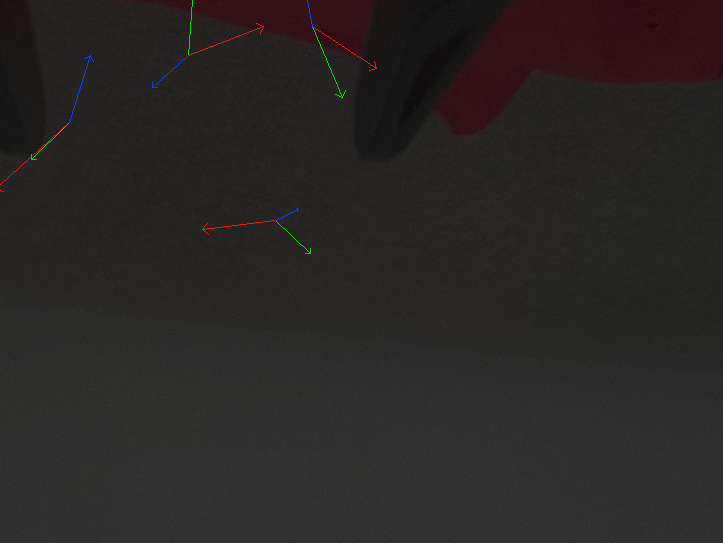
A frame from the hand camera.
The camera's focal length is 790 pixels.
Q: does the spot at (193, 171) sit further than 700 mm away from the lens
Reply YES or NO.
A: NO.
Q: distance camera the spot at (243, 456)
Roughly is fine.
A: About 568 mm from the camera.
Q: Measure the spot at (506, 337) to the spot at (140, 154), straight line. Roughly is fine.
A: Roughly 281 mm in a straight line.
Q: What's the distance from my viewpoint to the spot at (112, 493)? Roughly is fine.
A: Around 510 mm.
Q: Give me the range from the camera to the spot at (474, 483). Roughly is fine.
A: The depth is 645 mm.
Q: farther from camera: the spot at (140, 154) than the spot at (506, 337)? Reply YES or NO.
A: NO.
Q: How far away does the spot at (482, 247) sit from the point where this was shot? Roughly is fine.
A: Around 398 mm.
